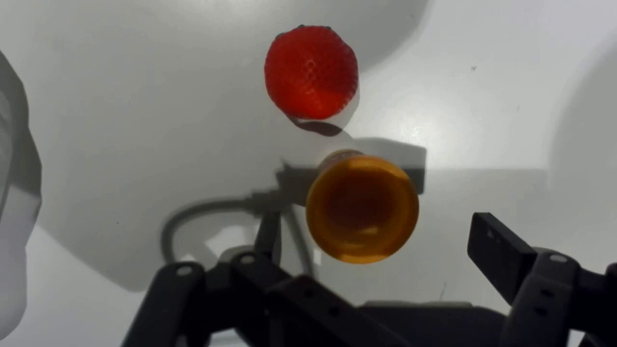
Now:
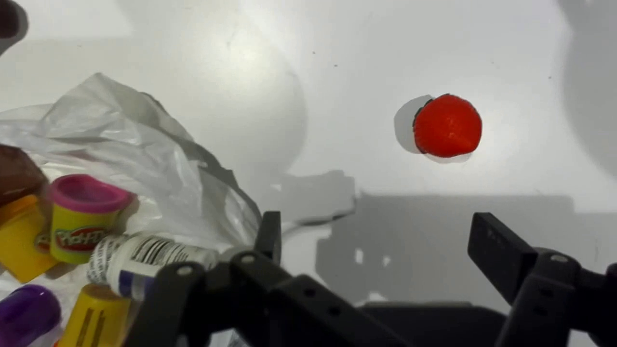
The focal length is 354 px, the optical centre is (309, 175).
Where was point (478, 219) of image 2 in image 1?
on the gripper
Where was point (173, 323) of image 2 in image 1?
on the gripper
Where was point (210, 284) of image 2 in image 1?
on the gripper
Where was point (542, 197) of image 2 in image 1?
hidden
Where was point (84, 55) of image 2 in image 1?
out of view
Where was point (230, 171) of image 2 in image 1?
out of view
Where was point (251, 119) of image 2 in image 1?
out of view
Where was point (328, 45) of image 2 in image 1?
out of view
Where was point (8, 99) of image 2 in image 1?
out of view
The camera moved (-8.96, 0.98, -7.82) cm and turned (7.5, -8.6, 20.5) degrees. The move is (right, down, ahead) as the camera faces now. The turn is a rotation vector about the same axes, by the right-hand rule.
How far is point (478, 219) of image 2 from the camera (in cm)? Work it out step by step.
Same point in image 1: it moves with the camera, so can't triangulate
Estimated depth ≈ 15.3 cm
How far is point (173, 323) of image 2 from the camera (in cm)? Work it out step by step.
Same point in image 1: it moves with the camera, so can't triangulate
Estimated depth ≈ 8.6 cm
